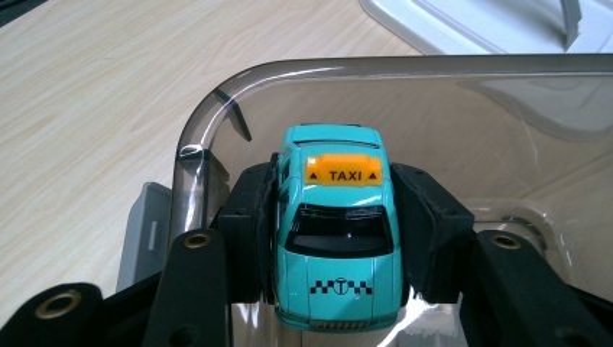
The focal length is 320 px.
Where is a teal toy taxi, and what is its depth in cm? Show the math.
Position in the image: (336, 239)
Endpoints: (275, 228), (398, 228)
Span in pixels = 398 - 275 = 123 px
Actual span ≈ 3.3 cm
Distance = focal length * actual span / span in pixels = 320 * 3.3 / 123 = 8.6 cm
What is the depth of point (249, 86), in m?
0.104
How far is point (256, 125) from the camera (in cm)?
10.7
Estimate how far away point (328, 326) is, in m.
0.080
